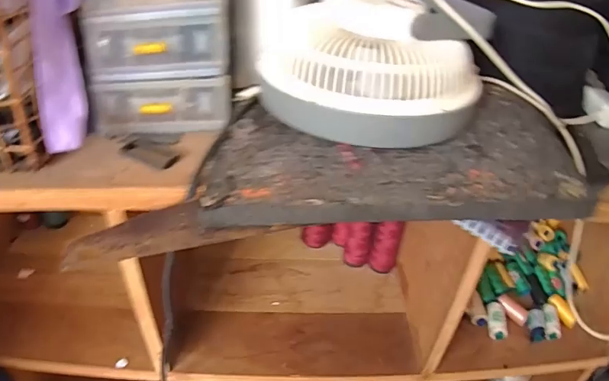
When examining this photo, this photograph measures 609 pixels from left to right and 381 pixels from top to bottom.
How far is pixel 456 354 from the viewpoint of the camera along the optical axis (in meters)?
0.585

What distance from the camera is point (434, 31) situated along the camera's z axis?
1.104 ft

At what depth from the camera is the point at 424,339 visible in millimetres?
550

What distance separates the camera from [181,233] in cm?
33.6

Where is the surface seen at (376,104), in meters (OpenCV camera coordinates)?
(0.054, -0.064, 0.343)

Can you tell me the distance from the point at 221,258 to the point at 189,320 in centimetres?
12.4

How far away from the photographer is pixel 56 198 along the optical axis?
0.376 meters

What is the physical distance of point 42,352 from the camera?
540 millimetres

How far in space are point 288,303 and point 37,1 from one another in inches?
19.49

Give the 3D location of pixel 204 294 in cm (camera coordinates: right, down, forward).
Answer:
(-14.1, 14.7, 64.3)

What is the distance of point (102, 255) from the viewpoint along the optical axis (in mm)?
322

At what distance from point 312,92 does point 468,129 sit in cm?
13.7

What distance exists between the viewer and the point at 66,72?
1.167ft

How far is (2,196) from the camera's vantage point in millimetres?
372

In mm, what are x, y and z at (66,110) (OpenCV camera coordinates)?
(-195, -71, 350)
